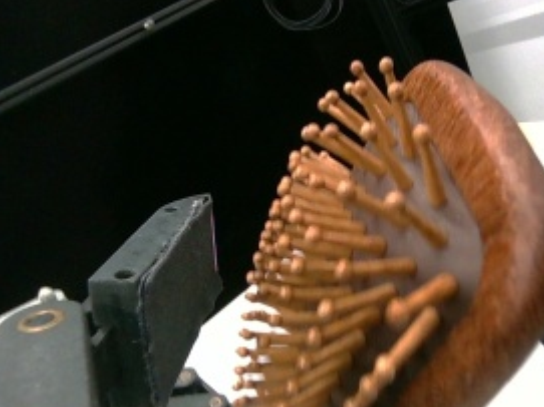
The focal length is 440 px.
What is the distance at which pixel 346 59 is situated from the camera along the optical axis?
146.4cm

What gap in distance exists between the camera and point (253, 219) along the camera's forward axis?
1.423 metres

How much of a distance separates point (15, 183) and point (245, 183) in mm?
603

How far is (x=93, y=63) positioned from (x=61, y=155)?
24.5cm

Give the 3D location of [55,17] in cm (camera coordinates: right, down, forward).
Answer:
(-52.0, -45.4, 110.9)

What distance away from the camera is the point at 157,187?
4.196 feet

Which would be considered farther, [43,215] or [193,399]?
[43,215]

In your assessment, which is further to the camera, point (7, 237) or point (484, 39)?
point (484, 39)

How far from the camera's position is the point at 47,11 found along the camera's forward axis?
3.615 feet

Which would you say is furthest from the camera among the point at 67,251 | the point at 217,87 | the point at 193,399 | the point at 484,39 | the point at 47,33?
the point at 484,39

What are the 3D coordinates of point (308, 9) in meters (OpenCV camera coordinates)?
(0.121, -0.641, 1.415)

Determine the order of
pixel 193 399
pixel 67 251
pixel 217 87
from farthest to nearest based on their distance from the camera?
pixel 217 87
pixel 67 251
pixel 193 399

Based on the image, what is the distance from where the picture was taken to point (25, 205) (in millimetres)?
1146

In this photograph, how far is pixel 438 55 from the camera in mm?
1408

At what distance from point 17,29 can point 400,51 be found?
1077mm

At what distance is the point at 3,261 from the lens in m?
1.148

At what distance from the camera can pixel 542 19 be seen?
1.264 m

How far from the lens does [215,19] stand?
4.238 feet

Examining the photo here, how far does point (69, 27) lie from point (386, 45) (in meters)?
0.945

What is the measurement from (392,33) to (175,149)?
2.586 feet

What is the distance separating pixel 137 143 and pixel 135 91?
14.0 centimetres

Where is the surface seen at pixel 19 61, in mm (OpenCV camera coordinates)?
(-590, -337, 1089)

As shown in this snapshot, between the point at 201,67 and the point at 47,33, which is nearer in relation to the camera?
the point at 47,33
